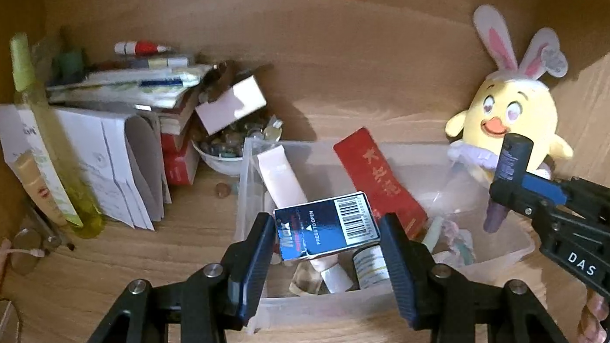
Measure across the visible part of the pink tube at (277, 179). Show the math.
Real size ~ 2.9 cm
Edge pixels: (265, 185), (294, 173)
Size in the image = sqrt((294 - 265)**2 + (185 - 173)**2) = 31 px
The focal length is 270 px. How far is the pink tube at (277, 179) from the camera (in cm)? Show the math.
Depth = focal length * real size / size in the image = 270 * 2.9 / 31 = 25.3 cm
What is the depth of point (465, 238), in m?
0.266
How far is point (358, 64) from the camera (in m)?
0.347
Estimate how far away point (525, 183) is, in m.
0.169
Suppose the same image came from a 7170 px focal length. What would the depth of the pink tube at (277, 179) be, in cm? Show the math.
Depth = focal length * real size / size in the image = 7170 * 2.9 / 31 = 670.7 cm
